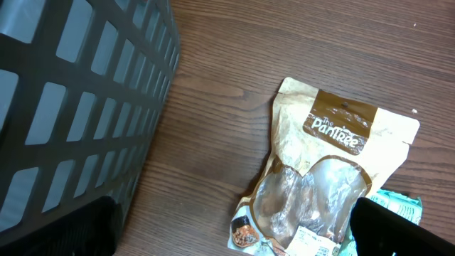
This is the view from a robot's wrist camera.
Q: Align with the tan pouch @ column 342, row 139: left or right?
a: right
b: left
A: a
Q: Compute the distance along the gripper's forward axis from the finger tips to the tan pouch @ column 342, row 139.
a: 2 inches
b: 7 inches
c: 12 inches
d: 4 inches
A: b
